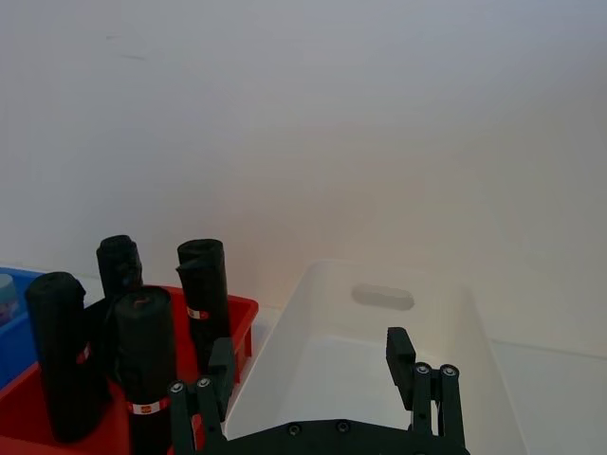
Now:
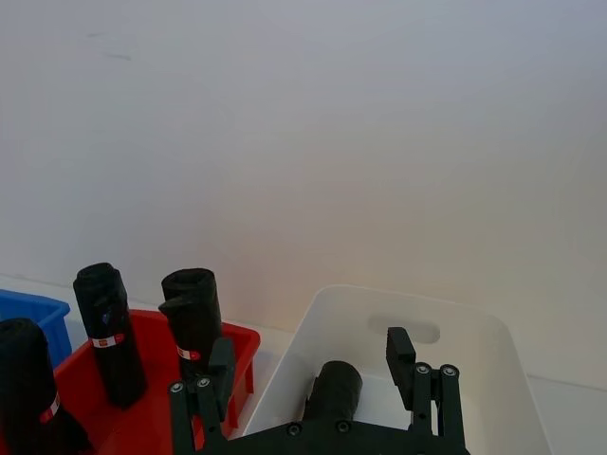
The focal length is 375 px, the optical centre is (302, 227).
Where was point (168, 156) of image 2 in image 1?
[173, 147]
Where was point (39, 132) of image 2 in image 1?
[50, 124]
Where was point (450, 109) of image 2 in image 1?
[421, 108]
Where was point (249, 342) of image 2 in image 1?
[249, 310]
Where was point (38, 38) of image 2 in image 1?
[56, 38]
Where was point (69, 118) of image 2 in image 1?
[81, 112]
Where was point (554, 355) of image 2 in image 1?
[509, 321]
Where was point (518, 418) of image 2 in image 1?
[476, 355]
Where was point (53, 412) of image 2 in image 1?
[86, 356]
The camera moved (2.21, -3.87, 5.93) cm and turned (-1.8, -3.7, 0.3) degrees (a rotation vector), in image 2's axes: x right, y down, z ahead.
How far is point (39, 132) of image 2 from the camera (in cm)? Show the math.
In image 1: (50, 124)
Lens distortion: small
With the camera's turn undone = (50, 124) rotated by (1.8, 3.7, -0.3) degrees = (81, 117)
Parallax in x = 81 - 39 = 42 px
Pixels from centre = 81 - 302 = -221 px
Depth = (focal length * move right - pixels from centre * move ahead) / parallax = (375 * 2.21 - (-221) * 5.93) / 42 = (828.75 - (-1310.53)) / 42 = 2139.28 / 42 = 50.9 cm
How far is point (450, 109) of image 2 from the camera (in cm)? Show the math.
In image 1: (421, 108)
Lens distortion: small
With the camera's turn undone = (421, 108) rotated by (1.8, 3.7, -0.3) degrees = (449, 91)
Parallax in y = 91 - 109 = -18 px
Pixels from centre = 91 - 227 = -136 px
Depth = (focal length * move down - pixels from centre * move ahead) / parallax = (375 * (-3.87) - (-136) * 5.93) / (-18) = (-1451.25 - (-806.48)) / (-18) = -644.77 / (-18) = 35.8 cm
